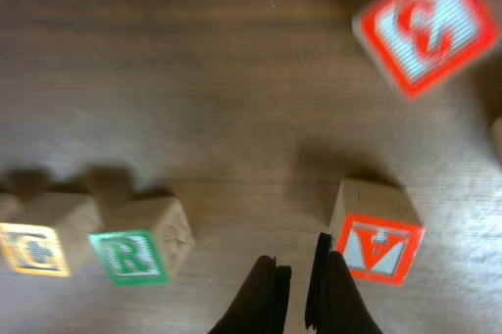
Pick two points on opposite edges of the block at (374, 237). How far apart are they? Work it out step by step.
True span ≈ 4.1 cm
Edge pixels: (364, 278), (387, 186)
Span in the image = √((387 − 364)² + (278 − 186)²) = 95 px
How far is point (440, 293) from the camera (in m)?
0.165
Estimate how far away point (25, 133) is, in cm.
16.0
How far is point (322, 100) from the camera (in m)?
0.135
